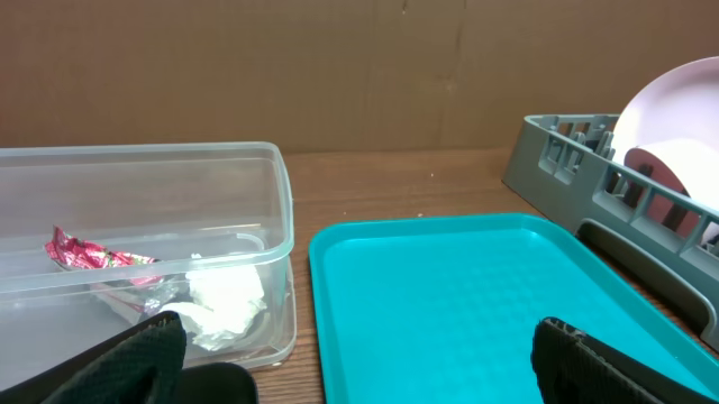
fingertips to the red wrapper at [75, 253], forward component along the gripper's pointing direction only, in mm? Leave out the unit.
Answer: 188
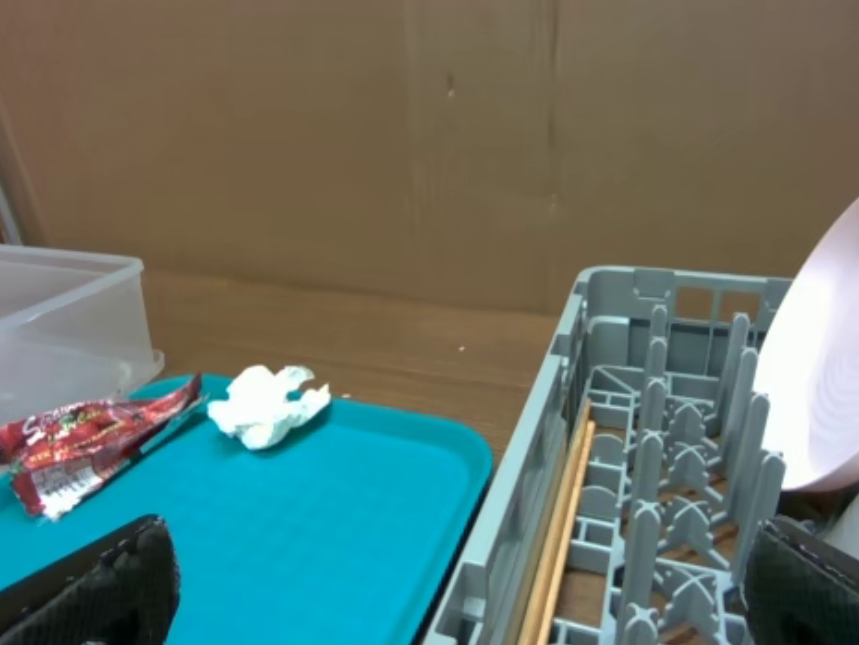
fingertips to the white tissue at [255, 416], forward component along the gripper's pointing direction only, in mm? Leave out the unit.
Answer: 283
